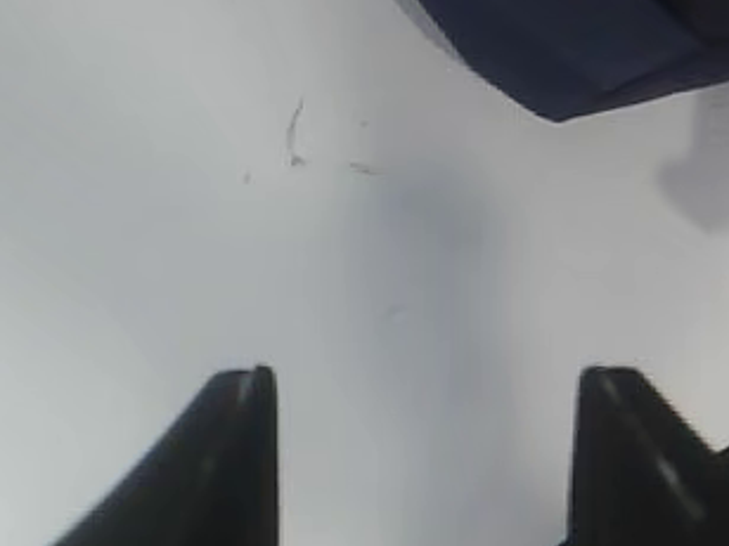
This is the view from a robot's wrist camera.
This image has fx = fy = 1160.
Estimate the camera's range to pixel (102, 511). Roughly 9.2 centimetres
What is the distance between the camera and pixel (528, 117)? Roughly 31.3 centimetres
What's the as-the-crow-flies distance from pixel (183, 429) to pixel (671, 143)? Roughly 25.4 centimetres
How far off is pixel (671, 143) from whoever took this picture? Roughly 33.0 centimetres
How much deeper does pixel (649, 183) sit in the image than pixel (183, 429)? Roughly 22.8 centimetres
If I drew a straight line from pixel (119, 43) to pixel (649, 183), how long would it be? Roughly 15.5 centimetres
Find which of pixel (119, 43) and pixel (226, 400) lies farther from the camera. Pixel (119, 43)
